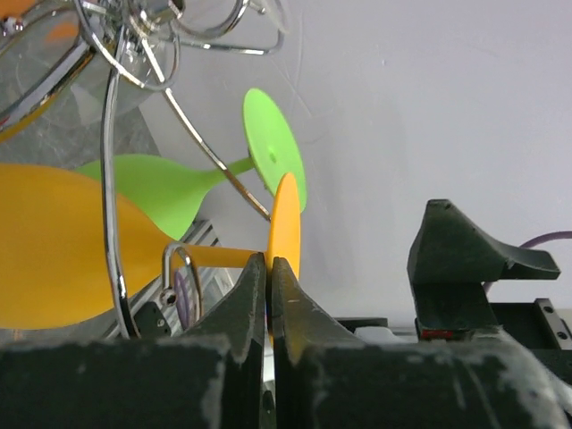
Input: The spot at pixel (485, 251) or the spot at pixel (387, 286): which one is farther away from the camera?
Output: The spot at pixel (387, 286)
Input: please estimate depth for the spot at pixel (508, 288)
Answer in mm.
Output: 608 millimetres
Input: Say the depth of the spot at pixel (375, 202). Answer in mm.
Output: 607 millimetres
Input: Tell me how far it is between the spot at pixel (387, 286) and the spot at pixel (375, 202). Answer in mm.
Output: 168 millimetres
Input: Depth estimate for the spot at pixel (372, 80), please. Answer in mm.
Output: 520 millimetres
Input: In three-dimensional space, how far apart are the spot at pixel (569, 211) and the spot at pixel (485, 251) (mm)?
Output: 379 millimetres
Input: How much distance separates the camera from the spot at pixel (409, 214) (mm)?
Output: 601 millimetres
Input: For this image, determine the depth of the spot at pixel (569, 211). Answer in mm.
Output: 532 millimetres
